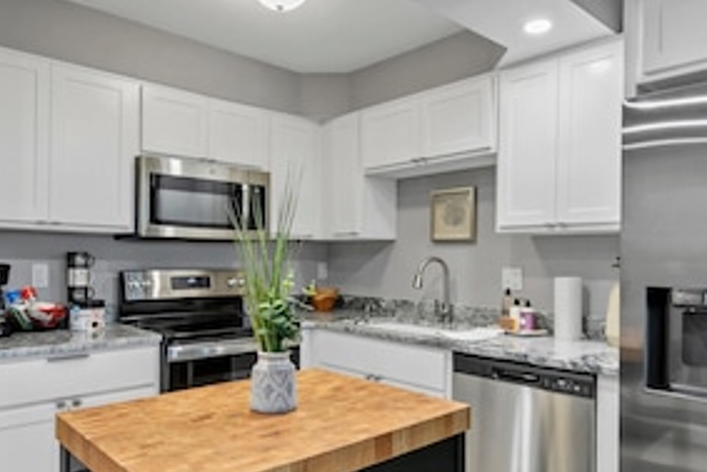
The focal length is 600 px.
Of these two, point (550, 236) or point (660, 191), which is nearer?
point (660, 191)

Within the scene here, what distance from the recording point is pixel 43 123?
9.51ft

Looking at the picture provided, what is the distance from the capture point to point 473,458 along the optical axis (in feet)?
8.59

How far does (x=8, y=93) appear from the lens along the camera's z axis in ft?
9.20

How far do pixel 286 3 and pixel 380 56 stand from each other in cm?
131

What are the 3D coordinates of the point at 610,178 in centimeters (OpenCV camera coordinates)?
(110, -23, 261)

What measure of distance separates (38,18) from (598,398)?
10.5ft

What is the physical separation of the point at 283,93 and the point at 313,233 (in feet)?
3.31

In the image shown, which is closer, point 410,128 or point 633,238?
point 633,238

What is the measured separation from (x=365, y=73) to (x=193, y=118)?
1.31 meters

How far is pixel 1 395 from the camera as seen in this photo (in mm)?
2354

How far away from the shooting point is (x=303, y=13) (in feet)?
10.9

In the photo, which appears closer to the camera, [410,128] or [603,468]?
[603,468]

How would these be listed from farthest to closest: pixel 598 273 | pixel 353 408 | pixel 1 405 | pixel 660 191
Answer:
1. pixel 598 273
2. pixel 1 405
3. pixel 660 191
4. pixel 353 408

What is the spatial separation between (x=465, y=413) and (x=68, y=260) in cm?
258

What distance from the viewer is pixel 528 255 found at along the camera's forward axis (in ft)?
10.9

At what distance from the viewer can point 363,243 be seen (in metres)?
4.24

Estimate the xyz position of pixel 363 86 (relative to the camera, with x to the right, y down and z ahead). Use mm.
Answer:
(66, -1008, 4231)

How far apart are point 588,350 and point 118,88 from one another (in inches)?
104

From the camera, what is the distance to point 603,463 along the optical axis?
7.09 feet

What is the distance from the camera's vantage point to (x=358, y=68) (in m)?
4.24

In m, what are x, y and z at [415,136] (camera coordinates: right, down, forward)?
(0.36, -0.56, 3.52)

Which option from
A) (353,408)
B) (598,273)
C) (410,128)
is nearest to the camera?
(353,408)
